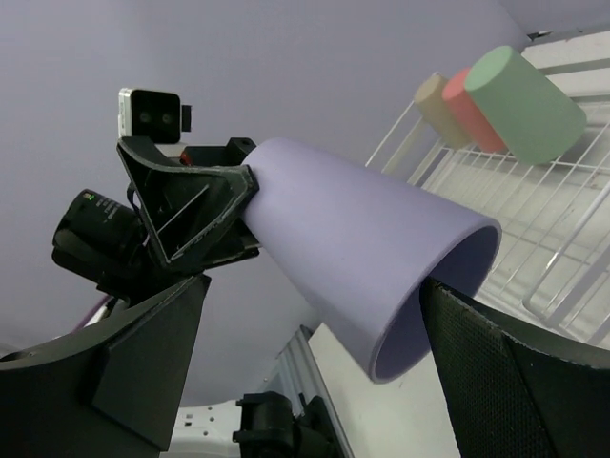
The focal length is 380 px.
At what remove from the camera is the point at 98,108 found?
1.932ft

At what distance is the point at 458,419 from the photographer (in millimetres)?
110

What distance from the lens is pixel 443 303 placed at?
0.402ft

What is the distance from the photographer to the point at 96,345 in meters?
0.080

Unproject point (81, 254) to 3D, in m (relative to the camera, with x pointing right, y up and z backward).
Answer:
(-0.185, -0.015, -0.297)

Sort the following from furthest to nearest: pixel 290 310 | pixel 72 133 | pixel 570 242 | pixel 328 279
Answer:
pixel 290 310, pixel 72 133, pixel 570 242, pixel 328 279

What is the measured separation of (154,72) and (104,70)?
0.074 meters

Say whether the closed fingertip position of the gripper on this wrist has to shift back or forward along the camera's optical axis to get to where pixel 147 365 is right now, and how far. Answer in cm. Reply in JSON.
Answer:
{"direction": "back", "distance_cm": 4.9}

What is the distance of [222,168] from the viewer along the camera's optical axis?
20.2 cm

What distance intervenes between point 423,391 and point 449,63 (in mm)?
578

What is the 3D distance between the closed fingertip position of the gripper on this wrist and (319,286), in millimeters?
6

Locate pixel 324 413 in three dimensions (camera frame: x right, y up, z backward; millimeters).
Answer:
(18, -277, -579)

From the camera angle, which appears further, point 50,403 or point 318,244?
point 318,244

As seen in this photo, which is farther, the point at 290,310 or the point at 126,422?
the point at 290,310

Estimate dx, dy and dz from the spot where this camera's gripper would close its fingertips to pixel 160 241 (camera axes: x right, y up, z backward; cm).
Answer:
(-9.1, 1.4, -7.9)

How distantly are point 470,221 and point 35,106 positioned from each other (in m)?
0.679

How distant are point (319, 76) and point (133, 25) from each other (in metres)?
0.301

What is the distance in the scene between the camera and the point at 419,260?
0.410ft

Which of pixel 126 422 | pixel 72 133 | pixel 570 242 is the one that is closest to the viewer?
pixel 126 422

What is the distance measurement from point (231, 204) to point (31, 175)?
0.576 m

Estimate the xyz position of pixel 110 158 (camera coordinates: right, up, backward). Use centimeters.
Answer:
(-33.5, 12.6, -61.5)

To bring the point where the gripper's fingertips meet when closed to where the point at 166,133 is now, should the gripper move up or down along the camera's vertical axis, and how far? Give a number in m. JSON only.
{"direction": "up", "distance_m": 0.100}

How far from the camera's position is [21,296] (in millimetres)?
650

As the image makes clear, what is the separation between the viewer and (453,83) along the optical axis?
1.651 ft

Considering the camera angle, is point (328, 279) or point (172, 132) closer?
point (328, 279)

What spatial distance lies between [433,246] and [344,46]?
0.613 m

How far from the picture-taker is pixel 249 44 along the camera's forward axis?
60.8 cm
